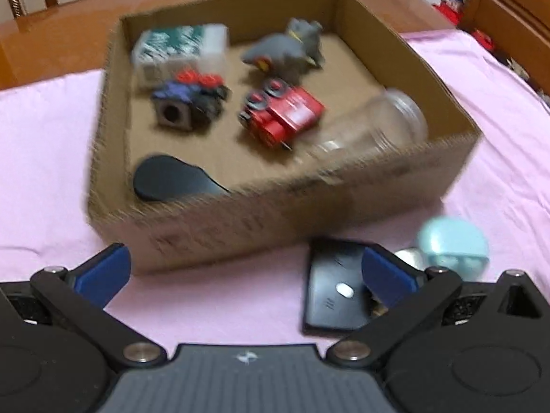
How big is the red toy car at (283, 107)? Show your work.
True size: about 5.3 cm
Edge pixels: (257, 138), (301, 87)
Apparent size = sqrt((301 - 257)^2 + (138 - 87)^2) = 67 px
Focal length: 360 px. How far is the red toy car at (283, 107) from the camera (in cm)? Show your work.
Depth = focal length * true size / apparent size = 360 * 5.3 / 67 = 28.5 cm
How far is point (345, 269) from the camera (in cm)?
21.9
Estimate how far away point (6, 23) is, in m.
0.500
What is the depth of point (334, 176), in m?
0.185
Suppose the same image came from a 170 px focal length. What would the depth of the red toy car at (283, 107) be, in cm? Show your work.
Depth = focal length * true size / apparent size = 170 * 5.3 / 67 = 13.4 cm
